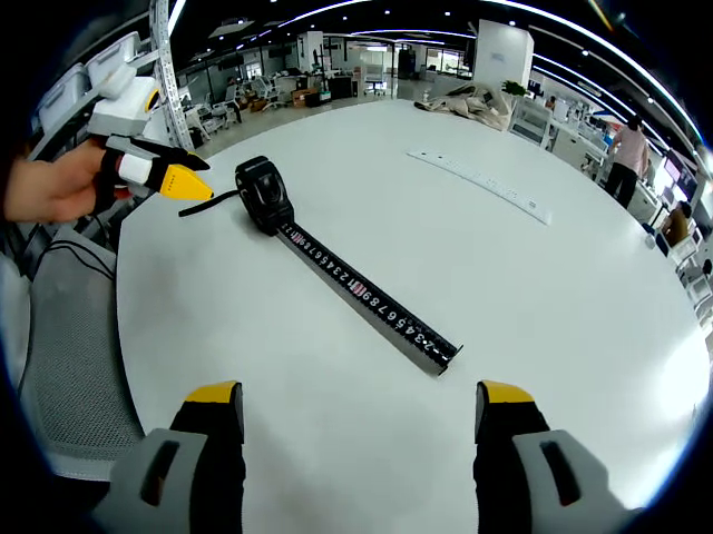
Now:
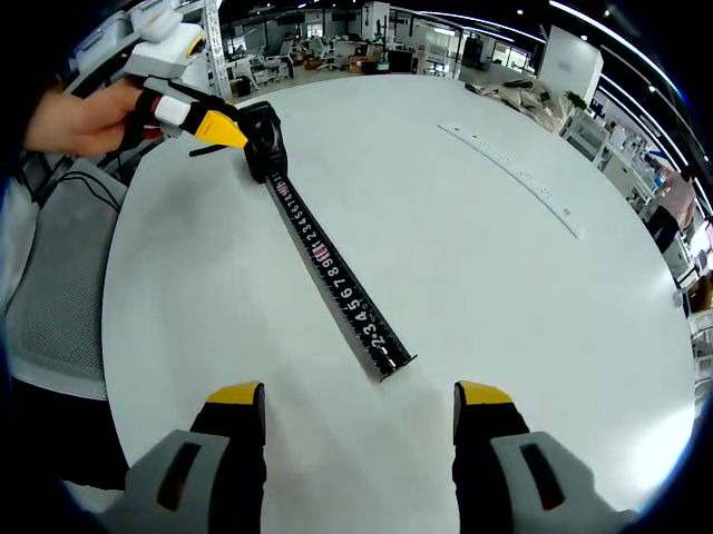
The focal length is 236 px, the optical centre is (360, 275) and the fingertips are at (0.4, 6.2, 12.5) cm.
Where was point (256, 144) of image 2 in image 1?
[265, 199]
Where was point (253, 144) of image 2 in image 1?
[261, 199]
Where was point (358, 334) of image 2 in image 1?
[413, 344]
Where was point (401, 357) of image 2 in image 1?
[450, 351]
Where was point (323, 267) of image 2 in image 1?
[364, 300]
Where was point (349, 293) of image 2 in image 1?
[394, 315]
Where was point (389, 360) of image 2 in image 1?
[441, 356]
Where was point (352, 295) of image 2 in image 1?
[397, 316]
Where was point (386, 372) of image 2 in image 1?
[443, 365]
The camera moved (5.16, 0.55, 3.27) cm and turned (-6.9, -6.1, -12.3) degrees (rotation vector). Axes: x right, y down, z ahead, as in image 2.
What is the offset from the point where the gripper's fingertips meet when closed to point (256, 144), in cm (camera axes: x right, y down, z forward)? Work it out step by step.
Match in image 1: (265, 199)
Lens distortion: too large to triangulate
Estimated depth ~ 20.3 cm
Right of the camera ~ -10.9 cm
Down from the camera ~ -13.8 cm
Offset = (right, down, depth) - fingertips = (-10.9, -13.8, 20.3) - (0.4, 6.2, 12.5) = (-11.3, -20.0, 7.8) cm
Would the fingertips close on that exact spot? no
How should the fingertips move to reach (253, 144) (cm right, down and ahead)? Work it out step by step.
Match in image 1: (261, 199)
Lens distortion: too large to triangulate
Estimated depth ~ 20.2 cm
Right of the camera ~ -11.3 cm
Down from the camera ~ -13.8 cm
Offset = (right, down, depth) - fingertips = (-11.3, -13.8, 20.2) - (0.4, 6.2, 12.5) = (-11.7, -20.0, 7.7) cm
Would the fingertips close on that exact spot? no
